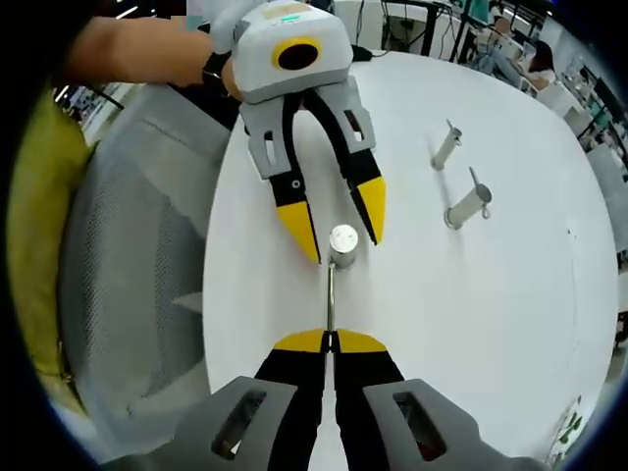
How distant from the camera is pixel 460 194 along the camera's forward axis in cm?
20.5

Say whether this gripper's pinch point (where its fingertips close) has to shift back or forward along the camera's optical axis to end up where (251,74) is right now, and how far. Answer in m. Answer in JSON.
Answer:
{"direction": "back", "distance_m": 0.037}

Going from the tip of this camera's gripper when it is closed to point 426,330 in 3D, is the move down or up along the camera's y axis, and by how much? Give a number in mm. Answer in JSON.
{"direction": "down", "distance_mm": 24}

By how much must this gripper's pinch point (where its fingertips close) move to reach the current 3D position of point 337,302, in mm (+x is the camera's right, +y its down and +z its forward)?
(9, -4, 59)

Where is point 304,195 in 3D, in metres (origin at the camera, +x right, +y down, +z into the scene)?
(-0.012, -0.030, 0.138)

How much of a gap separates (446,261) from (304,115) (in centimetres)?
26.5

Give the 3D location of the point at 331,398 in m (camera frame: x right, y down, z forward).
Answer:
(0.008, 0.151, 0.156)

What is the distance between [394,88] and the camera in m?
0.272

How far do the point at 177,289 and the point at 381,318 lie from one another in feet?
0.771

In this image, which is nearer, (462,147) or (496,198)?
(496,198)

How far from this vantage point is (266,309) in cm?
18.8

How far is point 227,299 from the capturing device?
0.194 m

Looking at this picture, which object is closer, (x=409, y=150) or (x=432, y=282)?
(x=432, y=282)

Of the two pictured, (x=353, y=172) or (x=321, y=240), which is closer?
(x=353, y=172)

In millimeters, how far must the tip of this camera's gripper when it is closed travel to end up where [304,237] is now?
68

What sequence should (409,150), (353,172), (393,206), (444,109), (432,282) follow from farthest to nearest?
1. (444,109)
2. (409,150)
3. (393,206)
4. (432,282)
5. (353,172)

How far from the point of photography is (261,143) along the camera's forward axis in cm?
12.8

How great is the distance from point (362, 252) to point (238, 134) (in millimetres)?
243

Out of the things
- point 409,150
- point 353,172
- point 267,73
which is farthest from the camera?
point 409,150

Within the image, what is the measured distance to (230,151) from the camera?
255 millimetres

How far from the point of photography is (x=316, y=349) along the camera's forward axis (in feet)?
0.271

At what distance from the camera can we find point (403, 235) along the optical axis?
0.198m

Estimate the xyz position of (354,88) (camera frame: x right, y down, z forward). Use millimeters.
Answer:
(24, -112, 123)

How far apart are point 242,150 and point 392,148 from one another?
0.198 metres

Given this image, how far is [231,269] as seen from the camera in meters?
0.203

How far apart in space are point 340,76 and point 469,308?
23.8cm

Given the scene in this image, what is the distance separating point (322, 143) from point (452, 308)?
9.45 inches
